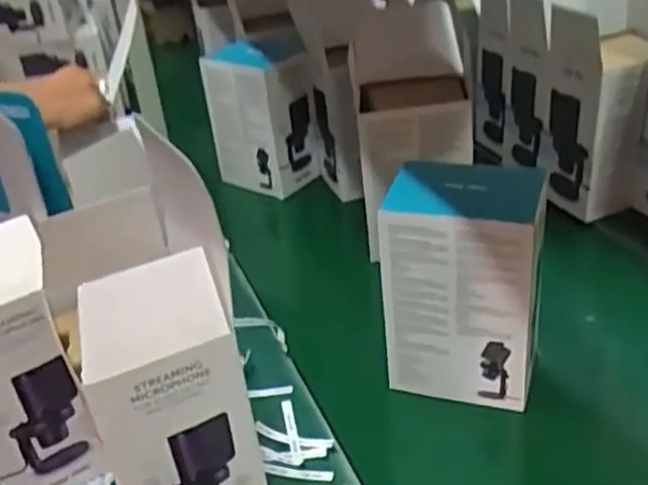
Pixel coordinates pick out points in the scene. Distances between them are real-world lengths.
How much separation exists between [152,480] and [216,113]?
0.782m

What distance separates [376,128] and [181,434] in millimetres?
501

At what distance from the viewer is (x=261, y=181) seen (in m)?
1.280

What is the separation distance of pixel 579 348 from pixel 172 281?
1.972 ft

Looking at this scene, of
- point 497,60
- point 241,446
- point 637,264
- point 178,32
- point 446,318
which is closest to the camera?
point 241,446

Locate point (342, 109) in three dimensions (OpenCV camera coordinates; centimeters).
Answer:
(2.8, -20.6, 112.6)

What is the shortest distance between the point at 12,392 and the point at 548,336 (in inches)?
25.12

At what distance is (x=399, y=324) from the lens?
0.767 meters

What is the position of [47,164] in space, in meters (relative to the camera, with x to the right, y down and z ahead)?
(-0.240, -0.068, 0.633)

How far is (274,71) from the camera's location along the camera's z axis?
1150 millimetres

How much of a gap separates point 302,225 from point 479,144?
1.194 ft

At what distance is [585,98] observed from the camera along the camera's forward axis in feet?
3.514

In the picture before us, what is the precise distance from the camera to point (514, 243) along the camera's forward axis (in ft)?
2.201

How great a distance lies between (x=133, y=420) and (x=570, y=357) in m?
0.604

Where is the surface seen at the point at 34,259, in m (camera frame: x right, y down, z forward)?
(-0.249, 0.014, 0.625)

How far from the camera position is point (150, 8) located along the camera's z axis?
6.815 ft

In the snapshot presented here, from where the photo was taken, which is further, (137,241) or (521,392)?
(521,392)

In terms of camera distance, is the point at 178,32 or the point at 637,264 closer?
the point at 637,264

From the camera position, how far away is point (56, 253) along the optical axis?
625mm

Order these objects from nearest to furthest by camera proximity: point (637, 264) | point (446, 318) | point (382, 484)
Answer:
point (446, 318) < point (382, 484) < point (637, 264)

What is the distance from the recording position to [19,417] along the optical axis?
0.664 metres

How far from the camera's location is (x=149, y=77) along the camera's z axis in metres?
1.429

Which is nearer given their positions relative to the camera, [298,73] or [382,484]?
[382,484]
